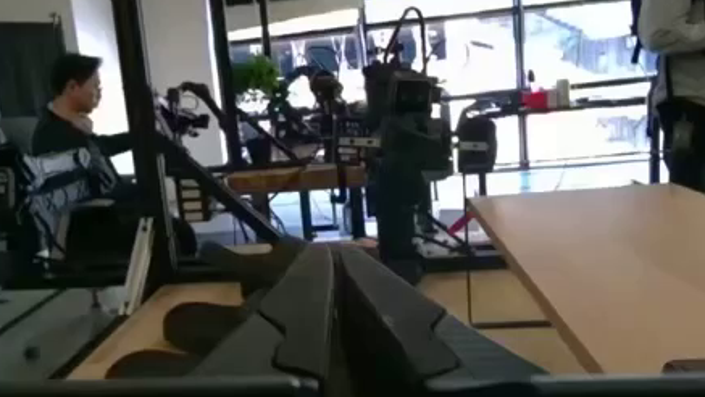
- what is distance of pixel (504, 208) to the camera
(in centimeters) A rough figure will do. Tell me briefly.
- From the viewpoint of this photo, pixel (504, 208) is 49 centimeters away.
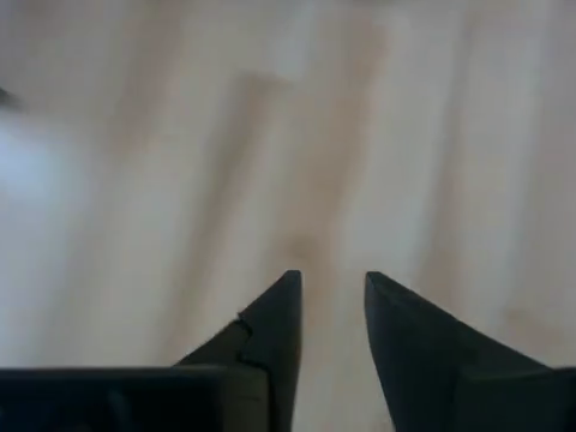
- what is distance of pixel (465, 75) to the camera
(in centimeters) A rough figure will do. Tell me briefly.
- From the viewpoint of this photo, pixel (465, 75) is 23 centimeters away.
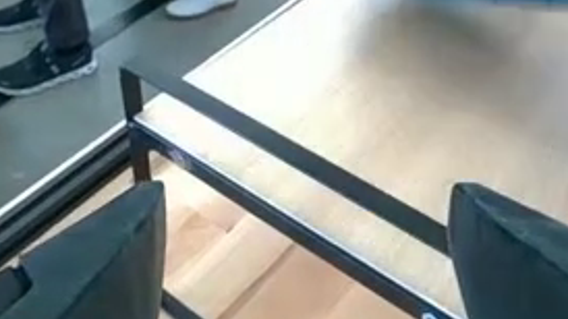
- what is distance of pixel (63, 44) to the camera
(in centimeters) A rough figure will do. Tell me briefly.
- From the viewpoint of this photo, pixel (63, 44) is 175 centimeters away.
